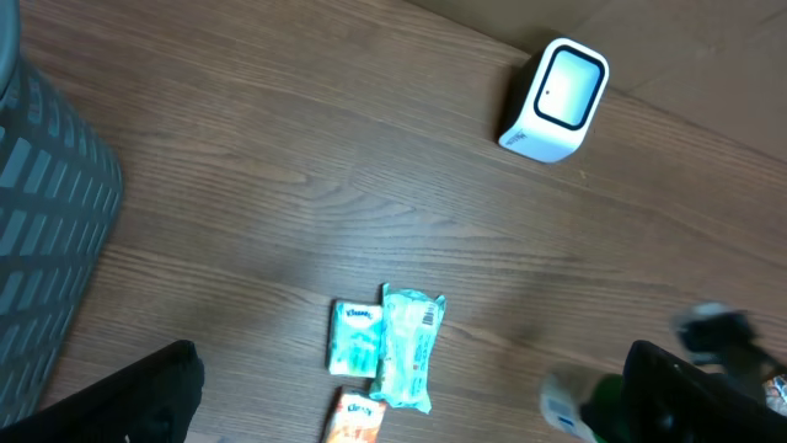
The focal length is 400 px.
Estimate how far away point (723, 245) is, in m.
0.602
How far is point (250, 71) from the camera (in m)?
0.444
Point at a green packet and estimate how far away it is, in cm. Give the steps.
Pixel: (413, 313)
Edge pixels: (398, 406), (414, 290)
Apparent size = √((414 − 398)² + (406 − 290)²) = 117 px
Real size ≈ 12.4 cm
Distance from the camera = focal length × real size ÷ apparent size = 400 × 12.4 ÷ 117 = 42.4 cm
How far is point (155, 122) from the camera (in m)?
0.414
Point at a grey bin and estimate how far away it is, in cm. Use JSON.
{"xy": [62, 179], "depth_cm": 26.3}
